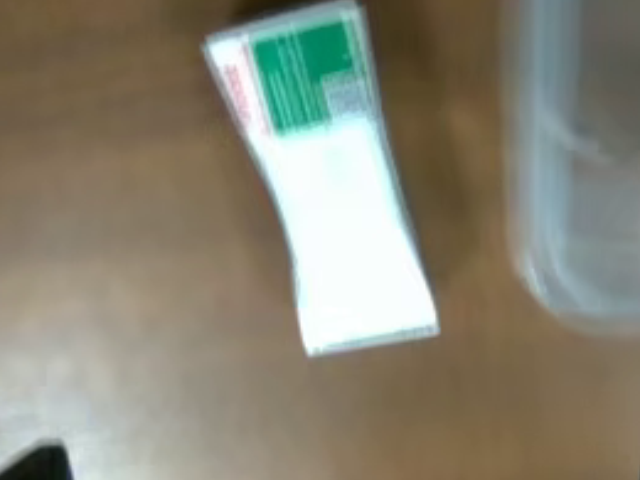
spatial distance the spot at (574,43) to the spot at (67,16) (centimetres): 18.2
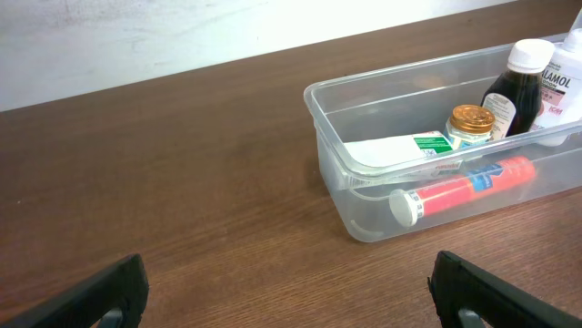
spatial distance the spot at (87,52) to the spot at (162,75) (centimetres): 12.3
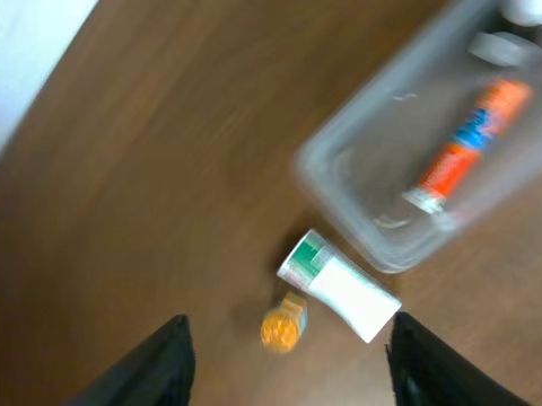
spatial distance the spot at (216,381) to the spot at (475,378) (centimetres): 45.4
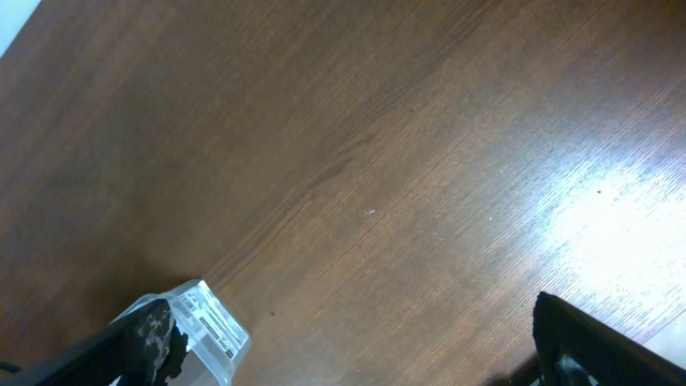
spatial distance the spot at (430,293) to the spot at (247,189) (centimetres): 25.2
